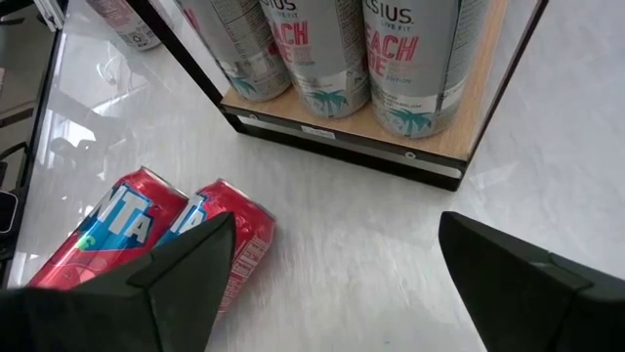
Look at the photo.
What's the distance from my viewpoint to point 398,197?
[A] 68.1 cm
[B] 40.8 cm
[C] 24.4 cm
[C] 24.4 cm
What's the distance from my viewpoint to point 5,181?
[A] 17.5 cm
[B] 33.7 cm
[B] 33.7 cm
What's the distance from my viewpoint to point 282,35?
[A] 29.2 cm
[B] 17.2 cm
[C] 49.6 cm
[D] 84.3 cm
[B] 17.2 cm
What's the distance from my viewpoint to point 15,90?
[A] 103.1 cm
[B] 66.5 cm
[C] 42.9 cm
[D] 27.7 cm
[C] 42.9 cm
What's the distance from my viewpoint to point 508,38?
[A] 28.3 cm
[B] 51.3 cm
[A] 28.3 cm
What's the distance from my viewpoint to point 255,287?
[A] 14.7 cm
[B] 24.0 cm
[B] 24.0 cm
